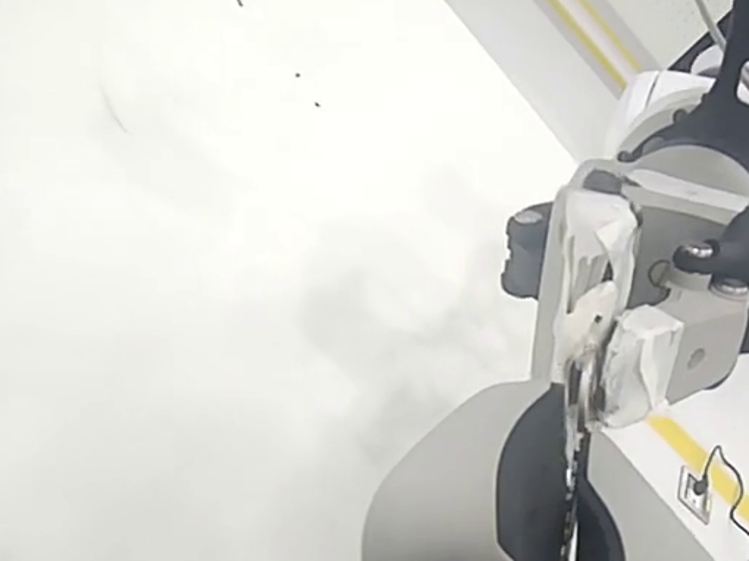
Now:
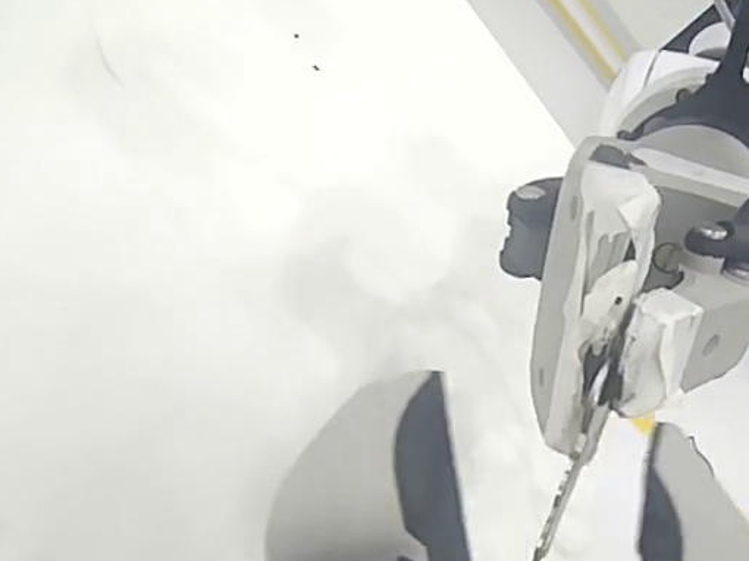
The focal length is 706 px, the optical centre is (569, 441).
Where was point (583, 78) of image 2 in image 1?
[599, 95]
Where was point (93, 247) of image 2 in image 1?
[105, 288]
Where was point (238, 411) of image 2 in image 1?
[246, 439]
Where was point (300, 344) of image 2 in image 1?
[306, 372]
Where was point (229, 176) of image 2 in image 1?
[236, 214]
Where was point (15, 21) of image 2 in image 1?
[29, 78]
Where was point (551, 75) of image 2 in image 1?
[568, 92]
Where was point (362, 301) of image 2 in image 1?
[366, 328]
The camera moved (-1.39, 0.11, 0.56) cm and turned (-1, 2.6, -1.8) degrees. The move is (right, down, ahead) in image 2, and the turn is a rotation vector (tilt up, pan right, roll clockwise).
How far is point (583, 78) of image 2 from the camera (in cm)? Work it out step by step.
Same point in image 1: (599, 95)
Lens distortion: small
Without the rotation = (599, 95) rotated by (1, -2.6, 1.8) degrees = (578, 81)
Shift in x = 578 - 583 = -5 px, too small to triangulate
Estimated depth ≈ 282.7 cm
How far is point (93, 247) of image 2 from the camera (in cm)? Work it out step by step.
Same point in image 1: (105, 288)
Lens distortion: too large to triangulate
Estimated depth ≈ 22.3 cm
